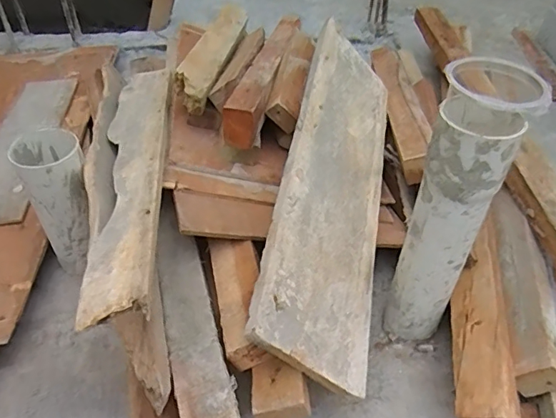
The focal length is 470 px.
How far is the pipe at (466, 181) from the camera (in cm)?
57.2
